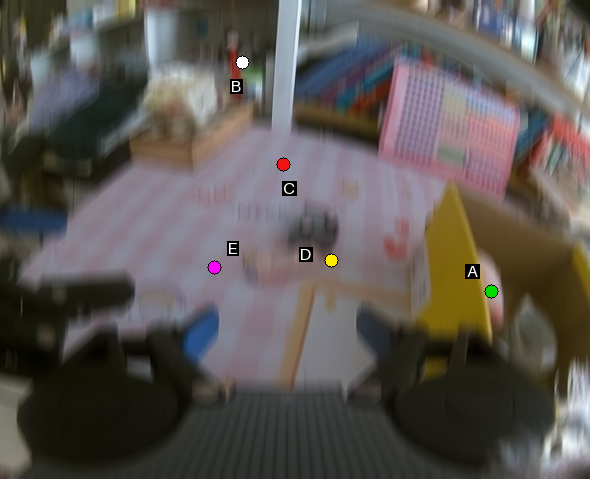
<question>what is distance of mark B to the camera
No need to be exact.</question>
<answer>~0.59 meters</answer>
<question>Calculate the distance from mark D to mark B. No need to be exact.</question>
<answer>~0.58 meters</answer>
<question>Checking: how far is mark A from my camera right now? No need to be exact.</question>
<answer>~0.20 meters</answer>
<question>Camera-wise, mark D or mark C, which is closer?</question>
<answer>mark D</answer>
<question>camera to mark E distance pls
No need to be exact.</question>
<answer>~0.30 meters</answer>
